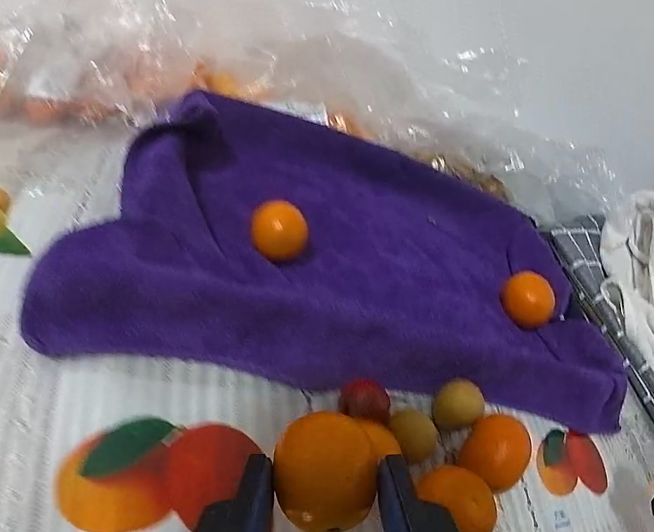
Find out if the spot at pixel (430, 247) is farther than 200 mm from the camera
Yes.
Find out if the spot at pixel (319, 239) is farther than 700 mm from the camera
No.
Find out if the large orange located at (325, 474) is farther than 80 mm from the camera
Yes.
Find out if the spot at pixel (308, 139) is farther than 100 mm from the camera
Yes.
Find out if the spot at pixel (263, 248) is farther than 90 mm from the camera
Yes.
